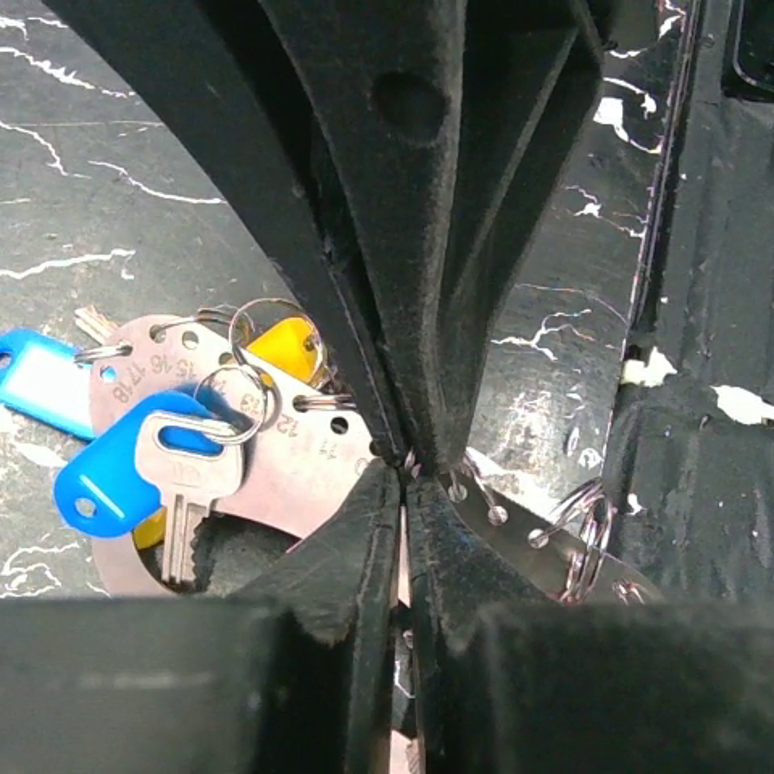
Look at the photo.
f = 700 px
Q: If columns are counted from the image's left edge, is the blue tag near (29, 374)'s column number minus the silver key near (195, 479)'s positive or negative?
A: negative
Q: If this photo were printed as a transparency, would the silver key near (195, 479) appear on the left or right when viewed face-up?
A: left
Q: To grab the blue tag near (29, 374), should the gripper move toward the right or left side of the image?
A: left
